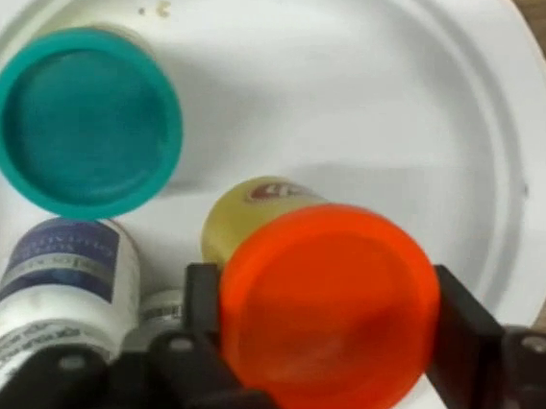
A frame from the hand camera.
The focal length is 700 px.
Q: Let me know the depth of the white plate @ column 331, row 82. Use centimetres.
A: approx. 23 centimetres
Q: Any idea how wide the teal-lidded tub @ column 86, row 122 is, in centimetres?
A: approx. 5 centimetres
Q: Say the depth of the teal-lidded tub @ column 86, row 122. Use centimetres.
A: approx. 19 centimetres
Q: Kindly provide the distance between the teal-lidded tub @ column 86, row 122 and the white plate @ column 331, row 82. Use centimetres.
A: approx. 9 centimetres
